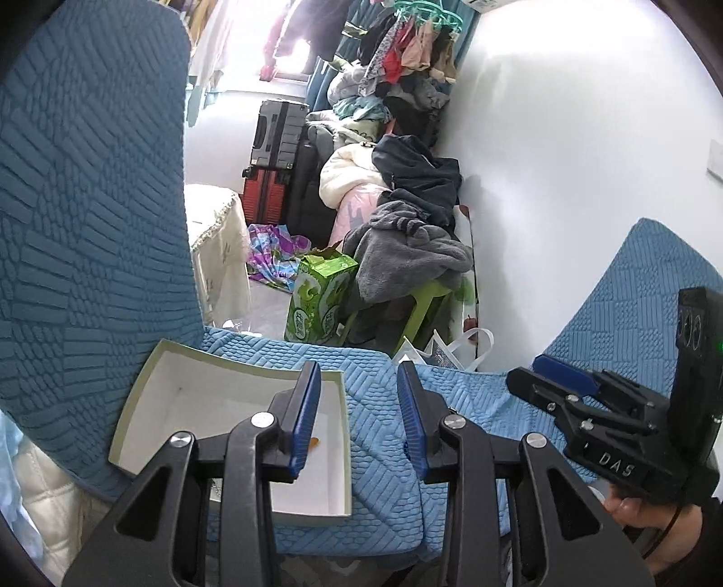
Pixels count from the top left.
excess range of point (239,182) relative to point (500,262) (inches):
43.6
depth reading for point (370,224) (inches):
34.9
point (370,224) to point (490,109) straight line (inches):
31.7
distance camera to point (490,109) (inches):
35.9
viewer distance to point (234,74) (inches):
52.1
